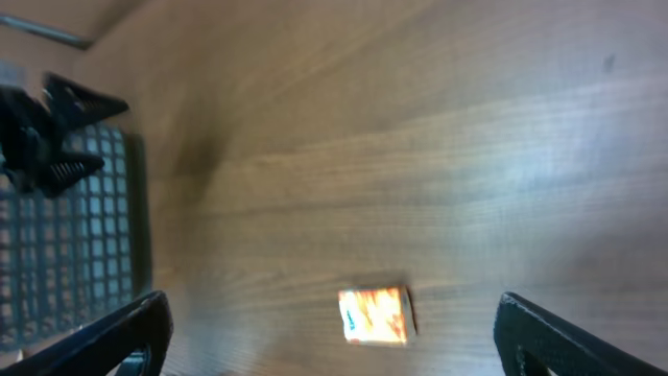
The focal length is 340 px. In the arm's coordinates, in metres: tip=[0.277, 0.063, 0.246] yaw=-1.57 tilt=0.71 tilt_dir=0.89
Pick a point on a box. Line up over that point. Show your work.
Box: at (376, 314)
Spot straight below the gripper: (489, 225)
Gap right in the picture ~ -0.101 m
Gap up in the picture ~ -0.097 m
Picture right, in the arm's axes = (cos(yaw), sin(yaw)) = (cos(-1.57), sin(-1.57)) = (0.001, -1.000)
Picture up, in the arm's axes = (-sin(yaw), cos(yaw)) = (1.000, 0.001)
Move = gap right * picture right + gap up * picture up = -0.101 * (0.001, -1.000) + (-0.097) * (1.000, 0.001) = (-0.097, 0.101) m
Goal = tip + move = (0.277, 0.063) + (-0.097, 0.101) = (0.180, 0.164) m
Distance to move = sqrt((-0.097)**2 + 0.101**2) = 0.140 m
Lined up before the move (within 0.02 m)? 0.140 >= 0.02, so no
